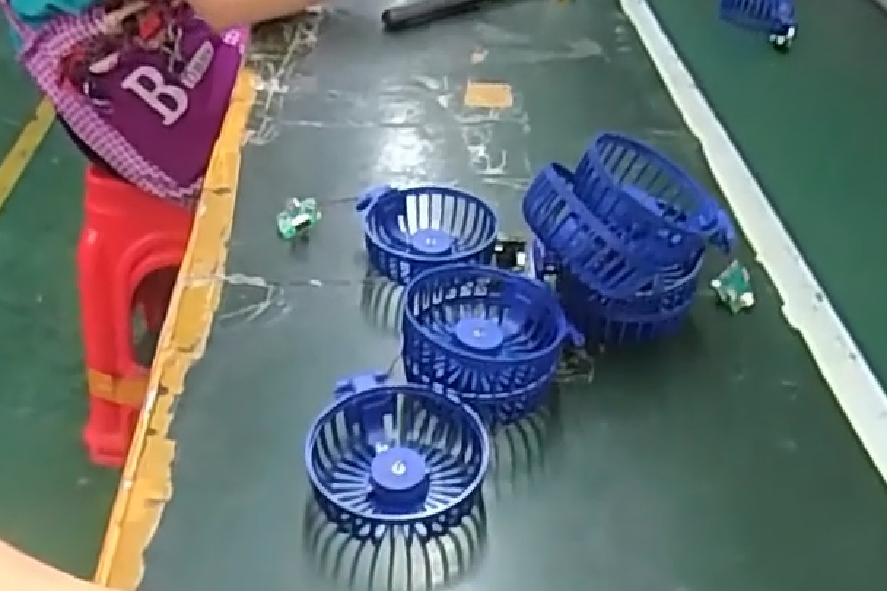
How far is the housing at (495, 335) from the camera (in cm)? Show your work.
Endpoints: (400, 330), (570, 330)
True size ~ 9.9 cm
Size in pixels = 570 - 400 = 170 px
Focal length ~ 890 px
Distance = focal length * true size / size in pixels = 890 * 9.9 / 170 = 51.8 cm
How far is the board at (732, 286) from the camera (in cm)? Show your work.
Endpoints: (728, 263), (751, 308)
True size ~ 3.4 cm
Size in pixels = sqrt((751 - 728)**2 + (308 - 263)**2) = 51 px
Distance = focal length * true size / size in pixels = 890 * 3.4 / 51 = 59.3 cm
